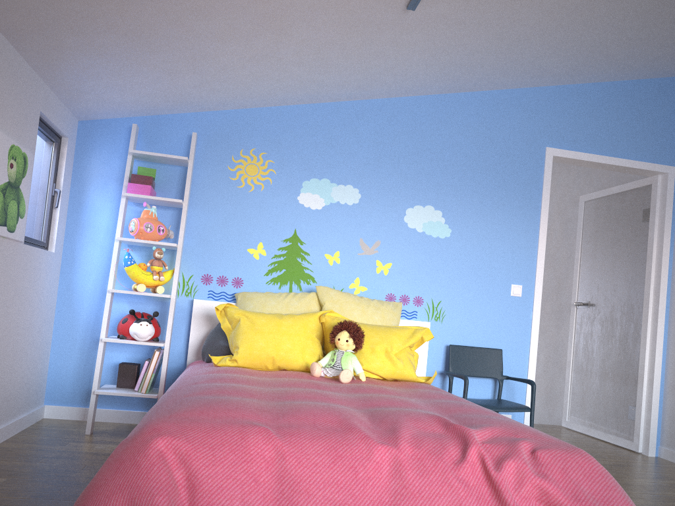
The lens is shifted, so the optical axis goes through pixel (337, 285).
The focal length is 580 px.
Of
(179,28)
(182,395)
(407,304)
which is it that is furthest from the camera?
(407,304)

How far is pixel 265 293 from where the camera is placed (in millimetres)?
3602

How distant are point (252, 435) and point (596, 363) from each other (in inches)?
154

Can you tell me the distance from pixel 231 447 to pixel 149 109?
8.55 feet

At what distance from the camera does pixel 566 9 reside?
2.95m

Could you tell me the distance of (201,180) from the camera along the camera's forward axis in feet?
12.3

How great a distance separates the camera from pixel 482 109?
4086mm

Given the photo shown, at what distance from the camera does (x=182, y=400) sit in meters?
2.06

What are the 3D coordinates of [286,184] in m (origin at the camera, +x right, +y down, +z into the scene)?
(-0.34, -0.67, 3.84)

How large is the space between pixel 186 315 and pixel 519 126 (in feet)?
8.65

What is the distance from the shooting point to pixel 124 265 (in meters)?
3.38

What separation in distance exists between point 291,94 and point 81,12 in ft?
4.90

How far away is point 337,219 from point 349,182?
27cm

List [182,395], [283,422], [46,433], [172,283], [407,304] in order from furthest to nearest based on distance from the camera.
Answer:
[407,304], [172,283], [46,433], [182,395], [283,422]

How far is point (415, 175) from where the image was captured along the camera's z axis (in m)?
3.99

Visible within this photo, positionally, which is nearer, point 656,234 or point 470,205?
point 470,205

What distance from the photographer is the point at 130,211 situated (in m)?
3.68

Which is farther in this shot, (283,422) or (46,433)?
(46,433)

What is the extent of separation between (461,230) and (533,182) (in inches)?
25.4

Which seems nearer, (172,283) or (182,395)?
(182,395)

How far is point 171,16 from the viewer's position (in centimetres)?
251

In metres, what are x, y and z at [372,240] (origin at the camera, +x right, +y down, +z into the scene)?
(0.23, -0.30, 3.93)

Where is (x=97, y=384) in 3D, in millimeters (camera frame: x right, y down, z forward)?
(-1359, 562, 3302)
